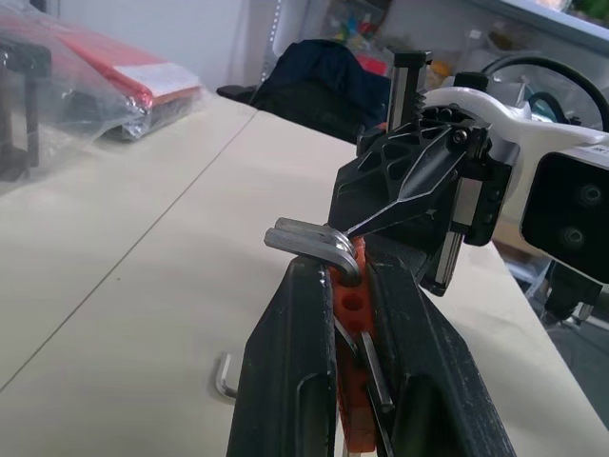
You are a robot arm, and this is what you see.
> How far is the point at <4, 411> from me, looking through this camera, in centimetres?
16.3 cm
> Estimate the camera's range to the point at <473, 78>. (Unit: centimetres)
16.7 cm
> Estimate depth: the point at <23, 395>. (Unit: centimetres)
17.1 cm
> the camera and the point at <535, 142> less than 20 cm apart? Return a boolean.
true
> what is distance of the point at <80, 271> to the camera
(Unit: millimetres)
240 mm
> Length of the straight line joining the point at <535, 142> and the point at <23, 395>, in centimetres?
24.6 cm
